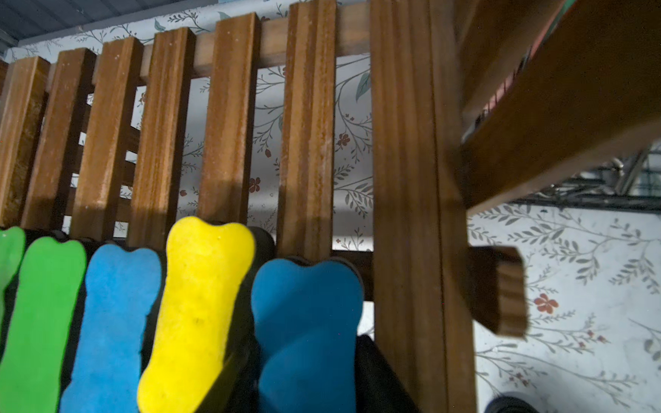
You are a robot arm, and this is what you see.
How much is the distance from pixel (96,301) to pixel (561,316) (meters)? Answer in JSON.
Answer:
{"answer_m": 0.305}
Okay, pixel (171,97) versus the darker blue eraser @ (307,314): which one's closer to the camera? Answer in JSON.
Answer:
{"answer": "darker blue eraser @ (307,314)"}
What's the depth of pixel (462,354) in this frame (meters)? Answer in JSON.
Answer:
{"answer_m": 0.090}
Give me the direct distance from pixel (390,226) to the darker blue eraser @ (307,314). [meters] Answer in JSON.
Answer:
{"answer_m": 0.044}
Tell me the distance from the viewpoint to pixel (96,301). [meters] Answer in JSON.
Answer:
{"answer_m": 0.098}
